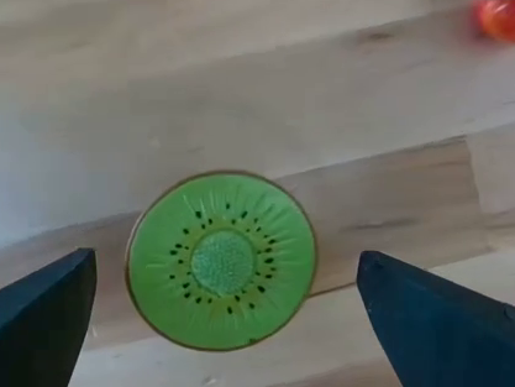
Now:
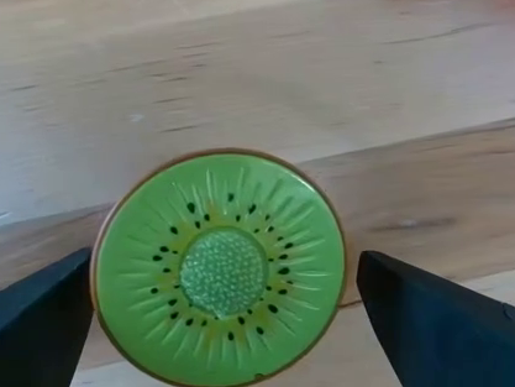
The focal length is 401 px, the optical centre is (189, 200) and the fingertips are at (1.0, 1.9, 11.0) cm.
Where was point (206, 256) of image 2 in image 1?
[210, 250]
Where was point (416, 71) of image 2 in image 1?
[378, 100]
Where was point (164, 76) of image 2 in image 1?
[176, 110]
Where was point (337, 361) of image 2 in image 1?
[322, 336]
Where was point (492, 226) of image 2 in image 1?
[446, 224]
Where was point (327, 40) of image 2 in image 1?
[305, 77]
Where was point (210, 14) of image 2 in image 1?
[212, 60]
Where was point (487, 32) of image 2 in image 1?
[435, 68]
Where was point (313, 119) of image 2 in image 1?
[294, 141]
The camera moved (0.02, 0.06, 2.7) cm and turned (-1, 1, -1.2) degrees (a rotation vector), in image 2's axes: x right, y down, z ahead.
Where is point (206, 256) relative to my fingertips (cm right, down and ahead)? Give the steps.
In image 1: (210, 250)
Lens distortion: small
Without the rotation = (210, 250) rotated by (1, -1, 1.2) degrees = (202, 243)
Shift in y = 243 − 256 = -13 px
Pixels from centre = 243 − 200 = 43 px
Depth = (focal length × move down − pixels from centre × move ahead) / shift = (401 × 0.06 − 43 × 2.7) / (-13) = (24.06 − 116.1) / (-13) = -92.04 / (-13) = 7.1 cm
Right of the camera = (x − centre x) × depth / focal length = (206 − 189) × 7.1 / 401 = 0.3 cm
Down from the camera = (y − centre y) × depth / focal length = (256 − 200) × 7.1 / 401 = 1.0 cm
Offset = (right, down, depth) − fingertips = (0.3, 1.0, 7.1) − (1.0, 1.9, 11.0) = (-0.7, -0.9, -3.9) cm
Between the fingers? no
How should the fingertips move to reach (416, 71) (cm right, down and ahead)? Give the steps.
In image 1: (378, 100)
Lens distortion: small
Without the rotation = (378, 100) rotated by (1, -1, 1.2) degrees = (372, 97)
Shift in x = 372 − 416 = -44 px
Pixels from centre = 372 − 189 = 183 px
Depth = (focal length × move right − pixels from centre × move ahead) / shift = (401 × 0.02 − 183 × 2.7) / (-44) = (8.02 − 494.1) / (-44) = -486.08 / (-44) = 11.0 cm
Right of the camera = (x − centre x) × depth / focal length = (416 − 189) × 11.0 / 401 = 6.2 cm
Down from the camera = (y − centre y) × depth / focal length = (71 − 200) × 11.0 / 401 = -3.5 cm
Offset = (right, down, depth) − fingertips = (6.2, -3.5, 11.0) − (1.0, 1.9, 11.0) = (5.2, -5.4, 0.0) cm
Between the fingers? no
